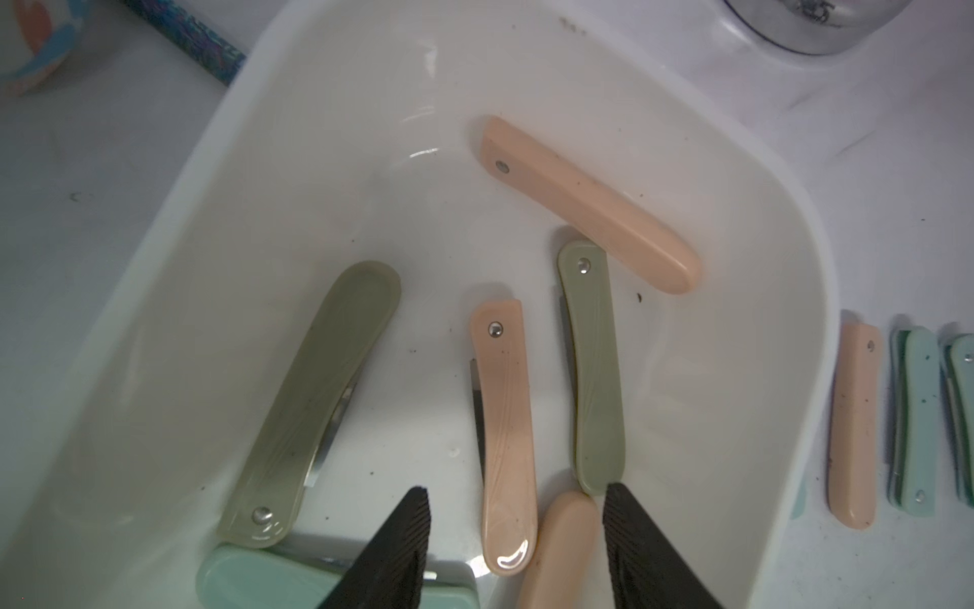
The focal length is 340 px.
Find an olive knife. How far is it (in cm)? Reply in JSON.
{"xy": [593, 368], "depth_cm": 13.8}
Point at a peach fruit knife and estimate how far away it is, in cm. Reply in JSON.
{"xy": [503, 438], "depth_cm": 13.1}
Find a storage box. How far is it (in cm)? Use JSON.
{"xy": [780, 263], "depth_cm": 10.9}
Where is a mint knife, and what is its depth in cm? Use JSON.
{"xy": [252, 577], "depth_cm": 11.1}
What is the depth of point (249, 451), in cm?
11.2
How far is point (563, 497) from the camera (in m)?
0.14
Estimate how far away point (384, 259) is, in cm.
12.8
